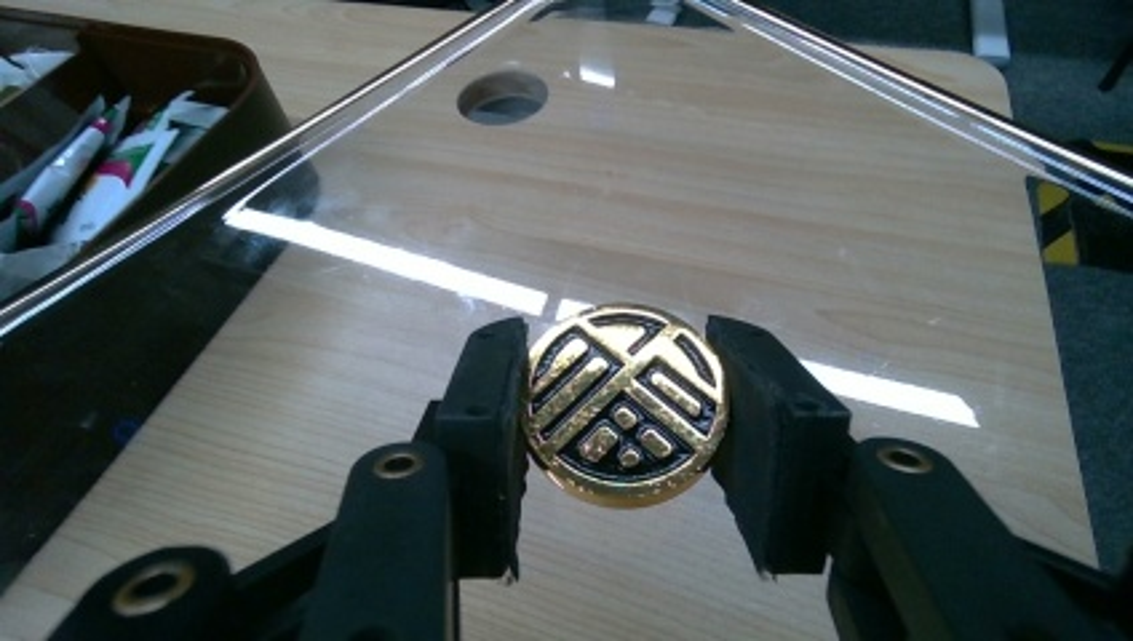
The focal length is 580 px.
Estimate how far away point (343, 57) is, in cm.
35.7
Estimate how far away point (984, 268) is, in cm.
22.8
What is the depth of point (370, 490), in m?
0.064
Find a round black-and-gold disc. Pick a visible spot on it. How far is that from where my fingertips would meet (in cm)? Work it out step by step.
Where the fingertips would meet: pixel (611, 354), depth: about 11.2 cm
Round black-and-gold disc: pixel (626, 404), depth: about 9.0 cm
Ahead = object depth - fingertip depth = 9.0 - 11.2 = -2.2 cm
Right of the fingertips: about 0.1 cm
Down from the fingertips: about 0.7 cm
Total distance = sqrt(ahead^2 + right^2 + down^2) = sqrt((-2.2)^2 + 0.1^2 + 0.7^2) = 2.3 cm
